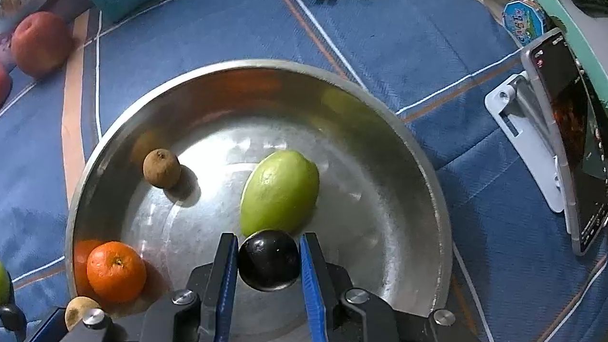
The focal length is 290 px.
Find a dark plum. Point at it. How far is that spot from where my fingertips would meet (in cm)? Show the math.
Where the fingertips would meet: pixel (267, 247), depth: about 12.9 cm
Dark plum: pixel (269, 260), depth: about 11.3 cm
Forward = object depth - fingertip depth = 11.3 - 12.9 = -1.6 cm
Right of the fingertips: about 0.1 cm
Down from the fingertips: about 0.1 cm
Total distance = sqrt(forward^2 + right^2 + down^2) = sqrt((-1.6)^2 + 0.1^2 + 0.1^2) = 1.6 cm
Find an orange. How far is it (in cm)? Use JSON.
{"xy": [117, 272], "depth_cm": 15.2}
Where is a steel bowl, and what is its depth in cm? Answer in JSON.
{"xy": [406, 134], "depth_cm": 15.0}
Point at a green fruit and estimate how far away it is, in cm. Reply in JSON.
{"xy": [280, 193], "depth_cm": 14.8}
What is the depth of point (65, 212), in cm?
20.2
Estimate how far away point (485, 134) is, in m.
0.173
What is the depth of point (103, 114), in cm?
22.5
